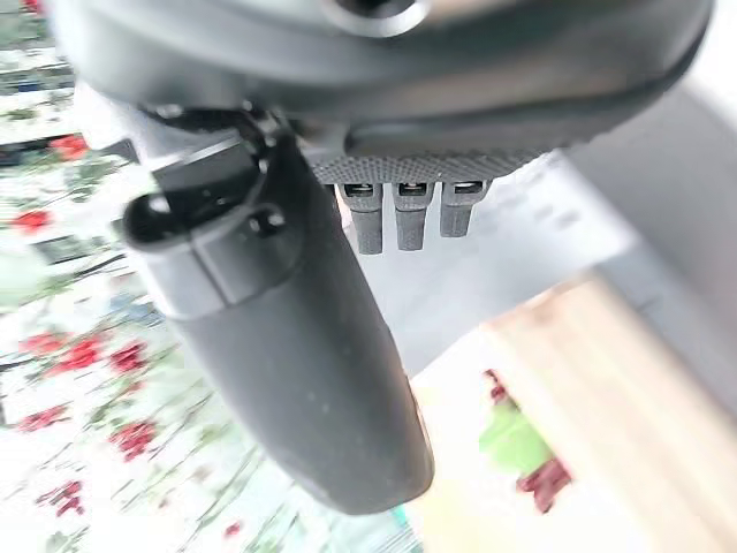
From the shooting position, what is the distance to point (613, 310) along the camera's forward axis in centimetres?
26.9

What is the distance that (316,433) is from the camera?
76 millimetres

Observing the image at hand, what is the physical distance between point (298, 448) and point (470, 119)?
74 mm

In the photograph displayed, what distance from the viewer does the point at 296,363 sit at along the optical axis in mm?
68

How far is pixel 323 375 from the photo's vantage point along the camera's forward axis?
7.1 cm

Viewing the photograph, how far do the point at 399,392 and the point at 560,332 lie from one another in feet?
0.757

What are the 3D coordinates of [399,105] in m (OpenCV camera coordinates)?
(0.004, -0.026, 0.050)

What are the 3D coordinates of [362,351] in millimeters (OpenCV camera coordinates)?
(-1, 15, 78)

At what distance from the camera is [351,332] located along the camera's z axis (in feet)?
0.247

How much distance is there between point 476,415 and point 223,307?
47.7cm

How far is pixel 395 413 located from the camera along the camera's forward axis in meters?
0.089

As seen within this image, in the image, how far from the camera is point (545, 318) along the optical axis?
27.8 centimetres

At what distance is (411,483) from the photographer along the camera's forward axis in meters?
0.101

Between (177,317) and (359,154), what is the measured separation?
0.044m

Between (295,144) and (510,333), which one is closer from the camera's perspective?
(295,144)

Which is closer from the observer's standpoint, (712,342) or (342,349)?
(342,349)

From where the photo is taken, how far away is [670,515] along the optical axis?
0.710ft

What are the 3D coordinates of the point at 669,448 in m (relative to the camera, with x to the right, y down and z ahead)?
(0.209, 0.112, 0.239)

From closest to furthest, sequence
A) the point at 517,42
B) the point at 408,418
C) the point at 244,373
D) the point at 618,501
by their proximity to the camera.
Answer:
the point at 517,42
the point at 244,373
the point at 408,418
the point at 618,501

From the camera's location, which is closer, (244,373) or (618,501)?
(244,373)

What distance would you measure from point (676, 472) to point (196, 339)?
31.3 centimetres

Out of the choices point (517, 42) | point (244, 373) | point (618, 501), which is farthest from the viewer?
point (618, 501)

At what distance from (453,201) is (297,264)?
86 millimetres
